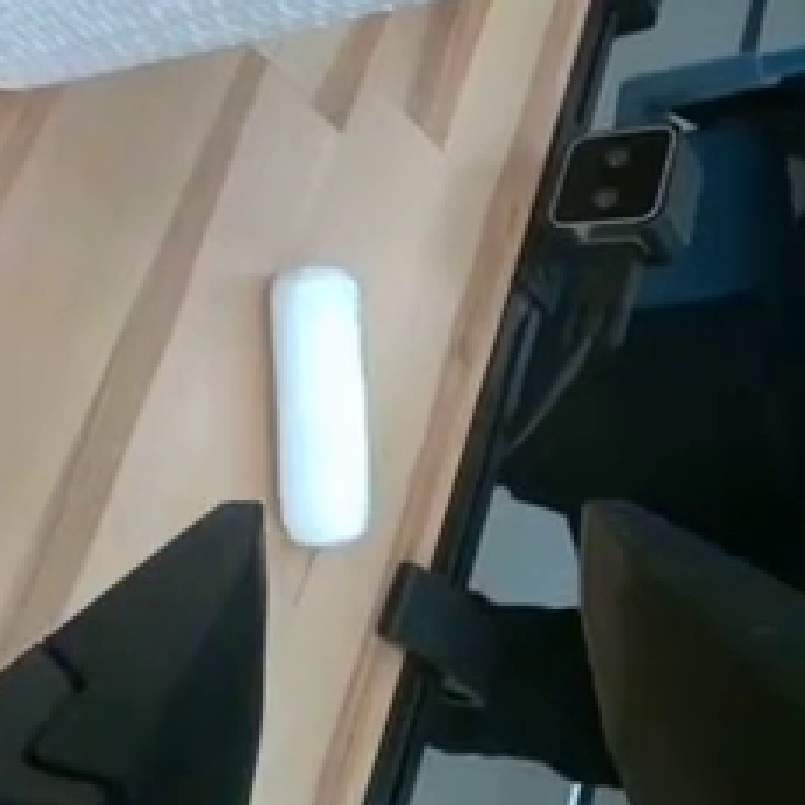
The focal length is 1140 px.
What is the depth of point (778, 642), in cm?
7.5
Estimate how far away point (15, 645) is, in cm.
26.8
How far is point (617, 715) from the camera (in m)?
0.096
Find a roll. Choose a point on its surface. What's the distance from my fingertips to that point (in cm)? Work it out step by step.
Where the fingertips would meet: at (441, 553), depth ~ 11.0 cm
Roll: at (320, 400), depth ~ 32.4 cm
Forward = object depth - fingertip depth = 32.4 - 11.0 = 21.4 cm
Right of the fingertips ~ -1.5 cm
Down from the fingertips ~ -0.6 cm
Straight-line distance = sqrt(forward**2 + right**2 + down**2) = sqrt(21.4**2 + (-1.5)**2 + (-0.6)**2) = 21.5 cm
